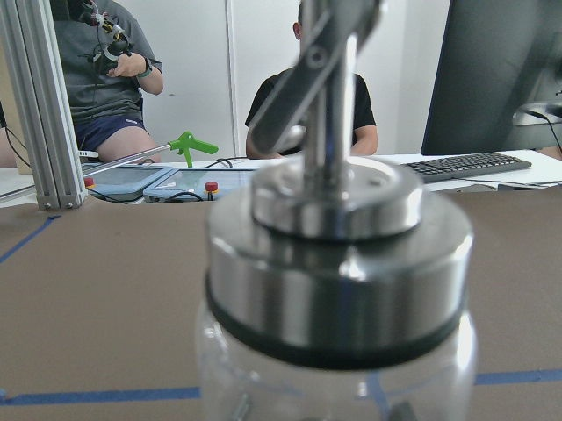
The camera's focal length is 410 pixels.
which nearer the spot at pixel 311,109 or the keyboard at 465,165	The spot at pixel 311,109.
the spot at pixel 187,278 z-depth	43.4 centimeters.
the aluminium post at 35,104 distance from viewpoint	56.7 centimeters.
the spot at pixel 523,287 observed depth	40.3 centimeters.
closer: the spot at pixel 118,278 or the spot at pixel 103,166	The spot at pixel 118,278.
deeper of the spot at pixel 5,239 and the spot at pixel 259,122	The spot at pixel 5,239.
